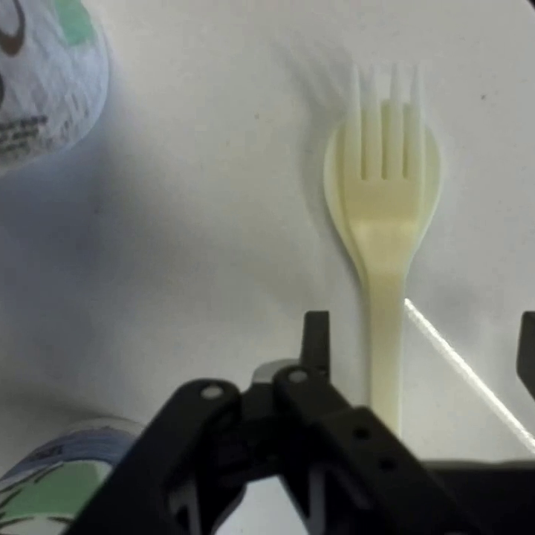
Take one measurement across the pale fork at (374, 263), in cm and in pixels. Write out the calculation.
True size ~ 10.1 cm
Endpoints: (366, 375), (389, 72)
Size in the image = sqrt((389 - 366)**2 + (375 - 72)**2) = 304 px
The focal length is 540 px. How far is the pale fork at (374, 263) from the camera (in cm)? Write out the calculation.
Distance from the camera = focal length * true size / size in the image = 540 * 10.1 / 304 = 17.9 cm
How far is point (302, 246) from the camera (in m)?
0.179
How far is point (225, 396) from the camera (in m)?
0.113
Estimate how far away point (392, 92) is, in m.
0.165
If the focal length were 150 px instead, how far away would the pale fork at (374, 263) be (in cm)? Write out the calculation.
Distance from the camera = focal length * true size / size in the image = 150 * 10.1 / 304 = 5.0 cm
